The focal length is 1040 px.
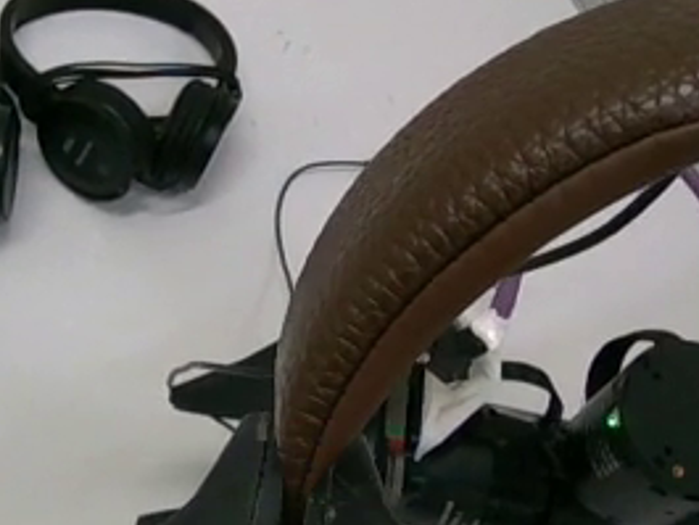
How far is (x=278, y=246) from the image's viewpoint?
0.67 metres

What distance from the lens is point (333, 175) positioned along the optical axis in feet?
2.34

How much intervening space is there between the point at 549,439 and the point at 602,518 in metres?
0.04

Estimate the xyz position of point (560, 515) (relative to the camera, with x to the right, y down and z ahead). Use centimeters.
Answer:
(8.2, 9.9, 39.9)

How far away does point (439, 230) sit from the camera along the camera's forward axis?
0.10m

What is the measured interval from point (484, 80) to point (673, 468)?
264mm

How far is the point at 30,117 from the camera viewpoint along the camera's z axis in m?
0.61

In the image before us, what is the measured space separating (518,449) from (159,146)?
30.6 cm

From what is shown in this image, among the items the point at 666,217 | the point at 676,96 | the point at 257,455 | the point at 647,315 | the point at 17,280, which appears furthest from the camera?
the point at 666,217

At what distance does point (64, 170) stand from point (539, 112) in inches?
21.59

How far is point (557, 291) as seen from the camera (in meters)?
0.75

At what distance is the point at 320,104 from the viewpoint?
0.74 m

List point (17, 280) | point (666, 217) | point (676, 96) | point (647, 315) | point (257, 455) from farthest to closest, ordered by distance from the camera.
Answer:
point (666, 217) > point (647, 315) > point (17, 280) > point (257, 455) > point (676, 96)

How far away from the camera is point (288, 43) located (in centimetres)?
75.6

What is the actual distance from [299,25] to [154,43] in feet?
0.38

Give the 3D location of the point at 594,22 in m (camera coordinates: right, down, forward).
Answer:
(0.025, -0.025, 0.109)

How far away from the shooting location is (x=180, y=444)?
0.58 m

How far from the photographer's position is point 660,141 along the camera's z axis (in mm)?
98

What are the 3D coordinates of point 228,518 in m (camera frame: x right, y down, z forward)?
(-0.012, 0.026, 0.103)

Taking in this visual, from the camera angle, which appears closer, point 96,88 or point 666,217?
point 96,88

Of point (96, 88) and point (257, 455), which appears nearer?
point (257, 455)
